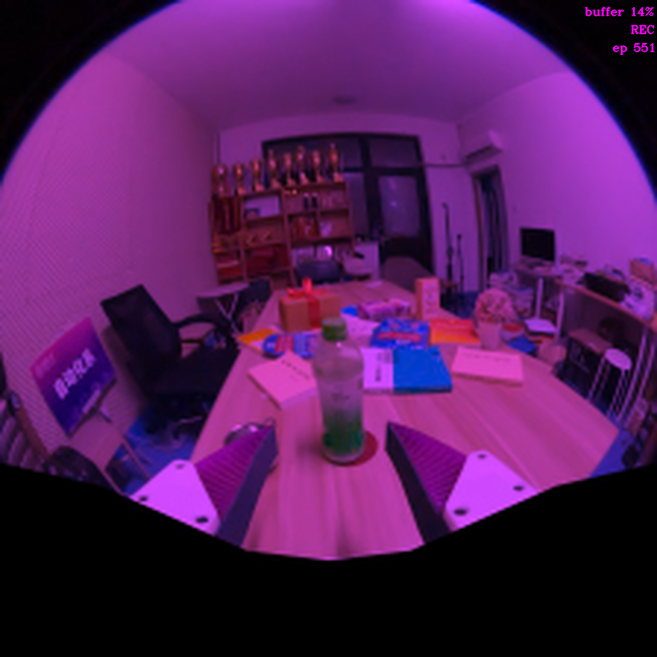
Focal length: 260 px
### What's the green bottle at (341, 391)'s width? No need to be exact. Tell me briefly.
Around 5 centimeters, I'd say.

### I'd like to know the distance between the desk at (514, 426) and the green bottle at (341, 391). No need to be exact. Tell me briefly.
~32 centimeters

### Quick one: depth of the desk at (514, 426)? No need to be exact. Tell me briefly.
33 centimeters.

